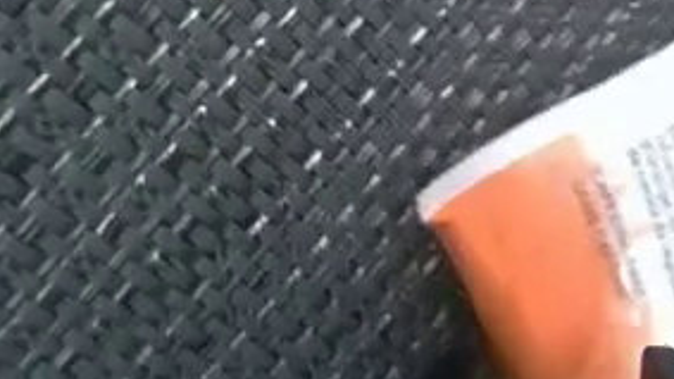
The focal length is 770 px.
Estimate how far from the lens the surface at (44, 141) is.
a. 8.5 centimetres
b. 5.9 centimetres
Answer: a. 8.5 centimetres
Looking at this photo, what's the depth of the surface at (532, 179)?
a. 4.5 centimetres
b. 6.7 centimetres
c. 10.1 centimetres
d. 15.0 centimetres
Answer: c. 10.1 centimetres
how far away is the surface at (532, 179) from the surface at (44, 141)
a. 3.4 centimetres
b. 5.7 centimetres
Answer: b. 5.7 centimetres
